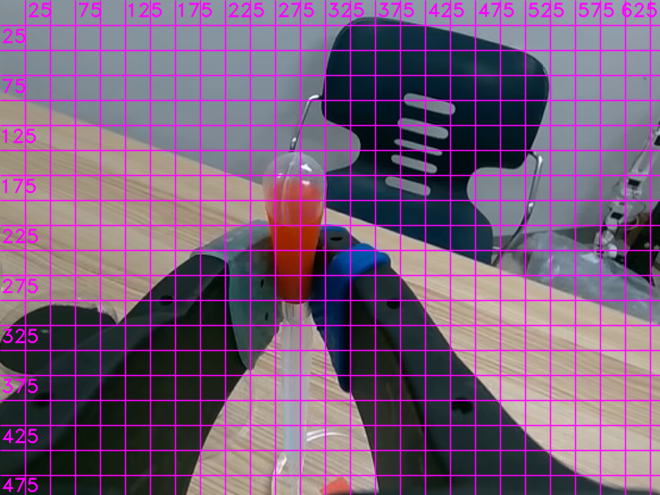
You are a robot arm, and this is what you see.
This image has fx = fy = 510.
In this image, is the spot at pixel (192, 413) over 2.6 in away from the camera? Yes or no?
Yes.
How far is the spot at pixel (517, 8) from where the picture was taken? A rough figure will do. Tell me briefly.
Depth: 45 in.
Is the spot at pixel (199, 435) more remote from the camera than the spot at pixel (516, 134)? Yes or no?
No.
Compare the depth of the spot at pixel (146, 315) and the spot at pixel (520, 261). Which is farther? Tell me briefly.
Probably the spot at pixel (520, 261).
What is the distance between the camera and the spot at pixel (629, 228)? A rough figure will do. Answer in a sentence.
The spot at pixel (629, 228) sits about 67 in away.
